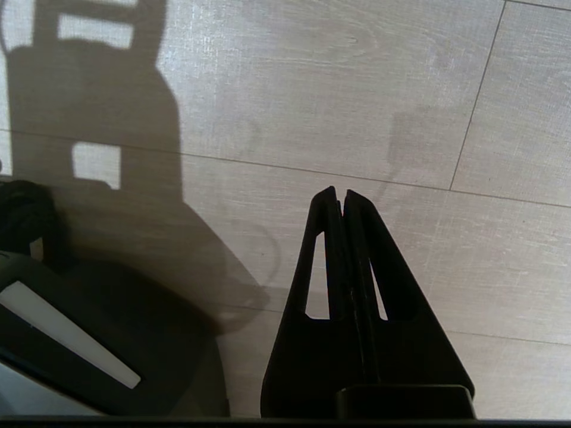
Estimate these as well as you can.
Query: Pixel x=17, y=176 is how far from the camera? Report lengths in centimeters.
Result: 46.5 cm
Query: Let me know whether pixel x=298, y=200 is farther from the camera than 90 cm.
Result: no
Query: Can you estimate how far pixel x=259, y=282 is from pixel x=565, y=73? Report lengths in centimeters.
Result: 41.5 cm
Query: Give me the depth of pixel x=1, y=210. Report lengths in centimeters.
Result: 42.2 cm
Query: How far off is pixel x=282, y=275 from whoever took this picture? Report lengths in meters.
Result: 0.489 m
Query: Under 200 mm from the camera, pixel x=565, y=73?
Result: no
